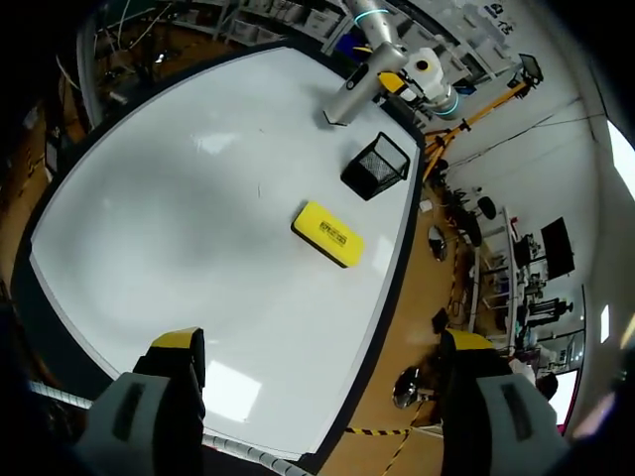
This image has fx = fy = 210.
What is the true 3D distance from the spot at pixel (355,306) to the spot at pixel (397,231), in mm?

~188 mm

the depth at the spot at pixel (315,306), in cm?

~28.4 cm

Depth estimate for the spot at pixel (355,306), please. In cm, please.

~31.5 cm

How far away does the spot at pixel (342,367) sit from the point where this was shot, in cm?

~27.5 cm

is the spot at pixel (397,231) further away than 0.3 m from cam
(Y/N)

Y

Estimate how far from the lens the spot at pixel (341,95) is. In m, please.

~0.291 m

